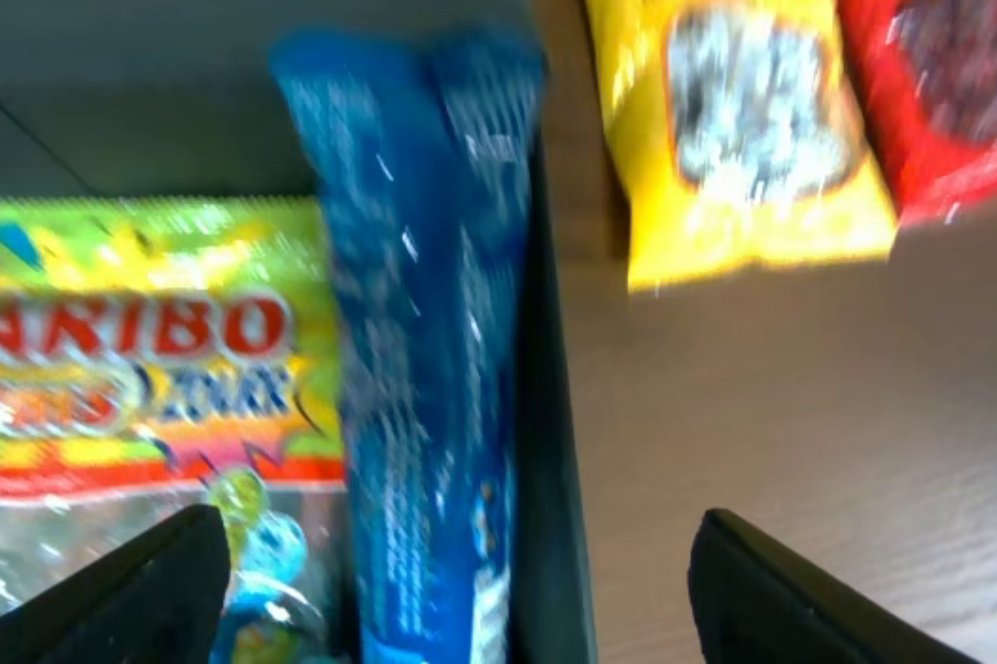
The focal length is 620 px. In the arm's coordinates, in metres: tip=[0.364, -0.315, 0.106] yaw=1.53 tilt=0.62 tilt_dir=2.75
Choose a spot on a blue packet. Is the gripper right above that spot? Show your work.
Blue packet: pixel (415, 118)
Spot straight below the gripper: (372, 466)
Error right in the image ≈ -0.002 m
Error up in the image ≈ 0.080 m
Image right, in the arm's axes = (cos(yaw), sin(yaw)) = (cos(1.53), sin(1.53)) = (0.041, 0.999)
Image up, in the arm's axes = (-sin(yaw), cos(yaw)) = (-0.999, 0.041)
Move = error right × image right + error up × image up = -0.002 × (0.041, 0.999) + 0.080 × (-0.999, 0.041) = (-0.080, 0.001) m
Goal = tip + move = (0.364, -0.315) + (-0.080, 0.001) = (0.284, -0.314) m
Distance to move = √((-0.080)² + 0.001²) = 0.080 m
Lined up (within 0.02 m)? 0.080 ≥ 0.02, so no
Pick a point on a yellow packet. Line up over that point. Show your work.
Yellow packet: pixel (746, 165)
Spot straight below the gripper: (372, 466)
Error right in the image ≈ 0.125 m
Error up in the image ≈ 0.105 m
Image right, in the arm's axes = (cos(yaw), sin(yaw)) = (cos(1.53), sin(1.53)) = (0.041, 0.999)
Image up, in the arm's axes = (-sin(yaw), cos(yaw)) = (-0.999, 0.041)
Move = error right × image right + error up × image up = 0.125 × (0.041, 0.999) + 0.105 × (-0.999, 0.041) = (-0.100, 0.129) m
Goal = tip + move = (0.364, -0.315) + (-0.100, 0.129) = (0.264, -0.186) m
Distance to move = √((-0.100)² + 0.129²) = 0.163 m
Lined up before moving (within 0.02 m)? 0.163 ≥ 0.02, so no
